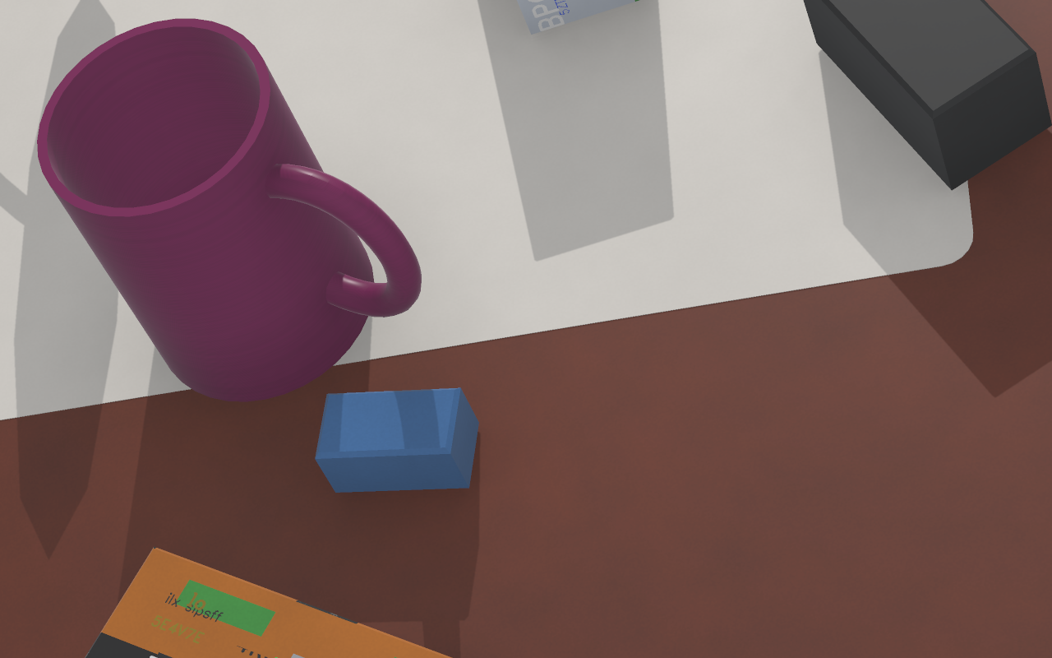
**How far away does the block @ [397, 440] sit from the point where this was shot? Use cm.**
89.4 centimeters

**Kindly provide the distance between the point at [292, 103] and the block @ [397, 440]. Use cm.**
15.7 centimeters

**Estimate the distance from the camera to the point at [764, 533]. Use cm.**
87.0 centimeters

